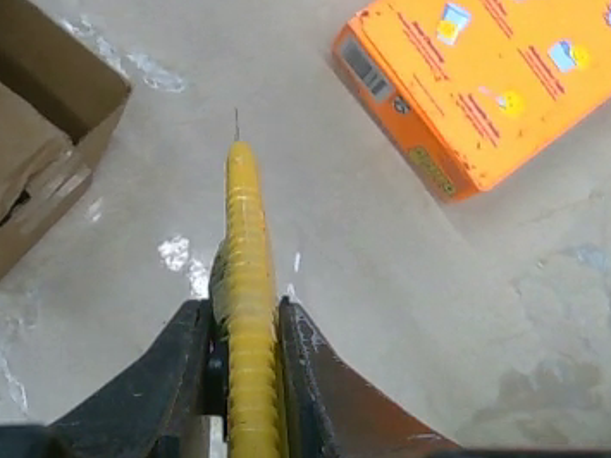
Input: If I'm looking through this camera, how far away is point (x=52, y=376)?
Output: 308 mm
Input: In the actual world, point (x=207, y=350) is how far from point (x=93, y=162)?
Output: 209 mm
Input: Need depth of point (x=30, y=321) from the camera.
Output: 310 mm
